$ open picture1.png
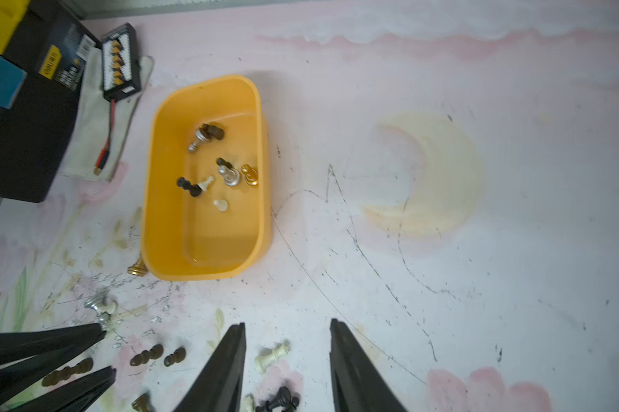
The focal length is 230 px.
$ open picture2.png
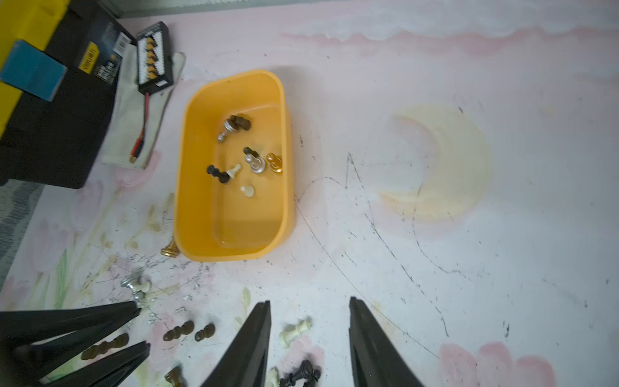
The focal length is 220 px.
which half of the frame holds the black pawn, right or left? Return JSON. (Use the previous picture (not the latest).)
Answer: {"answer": "left"}
